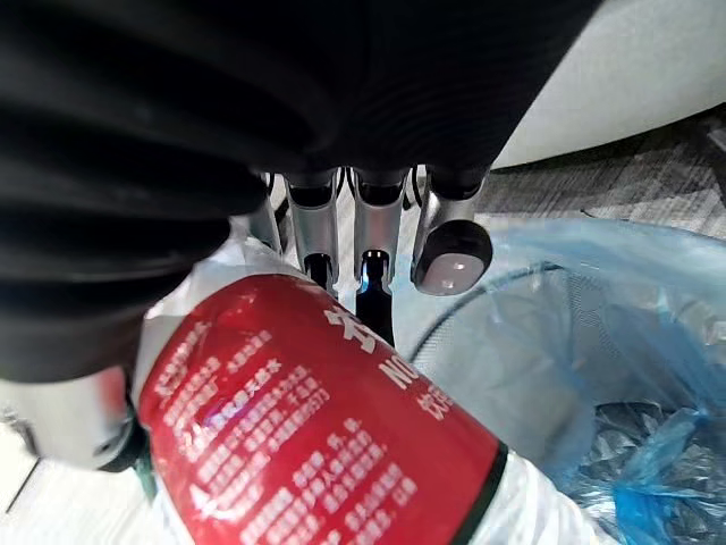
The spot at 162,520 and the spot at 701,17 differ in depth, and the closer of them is the spot at 162,520.
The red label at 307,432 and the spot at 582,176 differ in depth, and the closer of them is the red label at 307,432.
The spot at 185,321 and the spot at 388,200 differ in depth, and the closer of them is the spot at 185,321.
